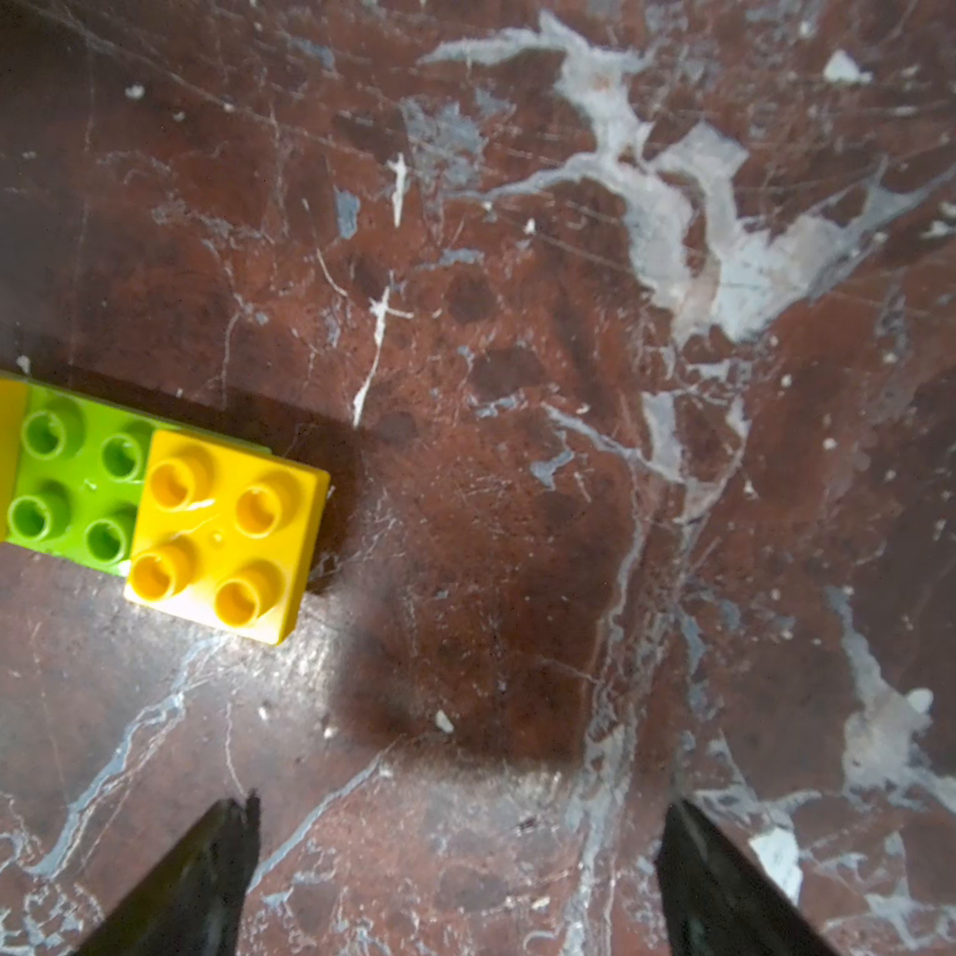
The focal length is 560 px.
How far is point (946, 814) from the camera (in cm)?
11.9
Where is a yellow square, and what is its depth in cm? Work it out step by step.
Position in the image: (231, 505)
Endpoints: (136, 515), (311, 559)
Size in the image = √((311 − 136)² + (559 − 515)²) = 180 px
Actual size ≈ 3.4 cm
Distance from the camera = focal length × actual size / size in the image = 560 × 3.4 / 180 = 10.6 cm
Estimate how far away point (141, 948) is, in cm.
6.4
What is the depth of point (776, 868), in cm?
12.3
